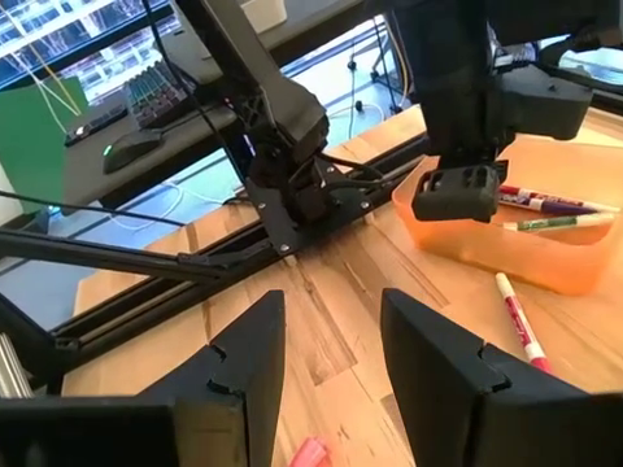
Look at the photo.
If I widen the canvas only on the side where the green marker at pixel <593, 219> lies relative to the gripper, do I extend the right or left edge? right
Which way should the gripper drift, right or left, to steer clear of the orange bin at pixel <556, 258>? left
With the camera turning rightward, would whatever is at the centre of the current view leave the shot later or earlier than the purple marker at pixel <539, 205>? earlier
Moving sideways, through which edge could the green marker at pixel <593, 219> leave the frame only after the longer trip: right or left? left
